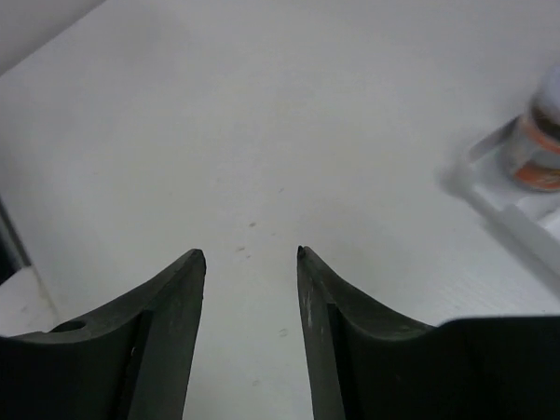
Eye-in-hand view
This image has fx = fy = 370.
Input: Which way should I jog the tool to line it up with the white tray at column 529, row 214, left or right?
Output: right
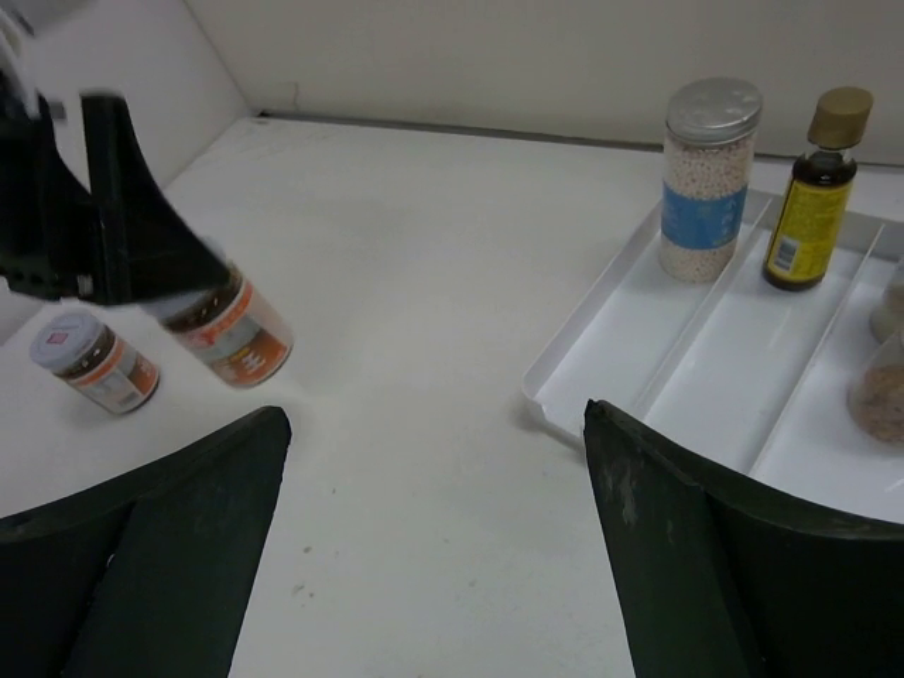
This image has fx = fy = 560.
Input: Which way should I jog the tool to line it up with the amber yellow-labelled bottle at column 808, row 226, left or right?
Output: right
